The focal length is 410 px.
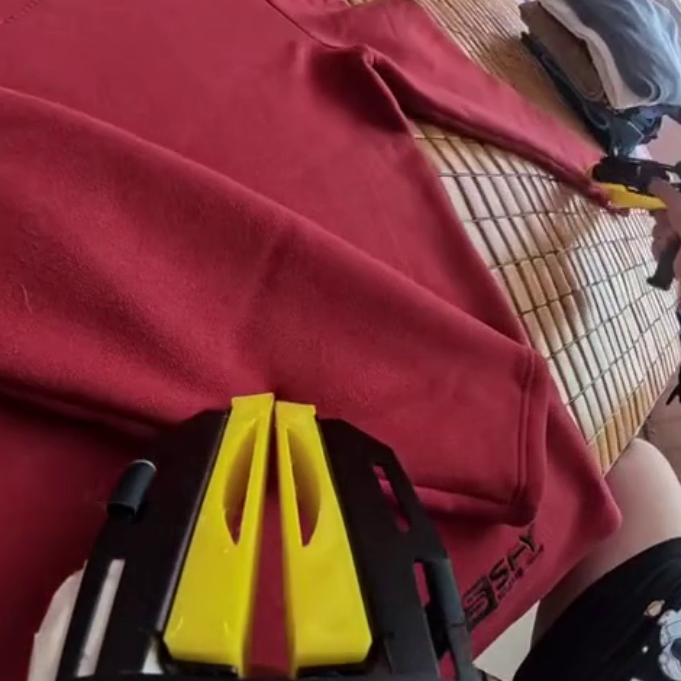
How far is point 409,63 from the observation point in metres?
0.336

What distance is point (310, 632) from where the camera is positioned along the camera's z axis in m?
0.057

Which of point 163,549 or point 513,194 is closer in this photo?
point 163,549

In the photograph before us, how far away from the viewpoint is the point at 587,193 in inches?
19.01

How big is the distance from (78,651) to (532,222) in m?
0.430

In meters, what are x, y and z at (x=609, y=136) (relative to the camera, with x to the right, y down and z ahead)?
(0.494, -0.379, 0.617)

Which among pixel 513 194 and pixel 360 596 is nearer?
pixel 360 596

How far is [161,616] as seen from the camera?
54 mm

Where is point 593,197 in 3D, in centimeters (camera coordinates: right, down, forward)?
(34.7, -20.1, 49.1)

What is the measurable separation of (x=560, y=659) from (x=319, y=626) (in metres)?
0.390

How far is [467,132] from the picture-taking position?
14.03 inches

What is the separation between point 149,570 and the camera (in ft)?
0.201

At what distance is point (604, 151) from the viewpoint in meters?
0.627

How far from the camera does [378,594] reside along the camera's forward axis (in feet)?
0.213

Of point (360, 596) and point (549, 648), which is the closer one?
point (360, 596)

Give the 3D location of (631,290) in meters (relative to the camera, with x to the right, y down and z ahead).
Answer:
(0.392, -0.078, 0.480)

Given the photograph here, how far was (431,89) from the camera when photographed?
0.333 m

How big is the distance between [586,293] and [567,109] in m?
0.429

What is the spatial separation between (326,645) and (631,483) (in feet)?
1.582

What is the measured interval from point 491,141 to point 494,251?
0.145 m

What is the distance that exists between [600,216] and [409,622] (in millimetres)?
594
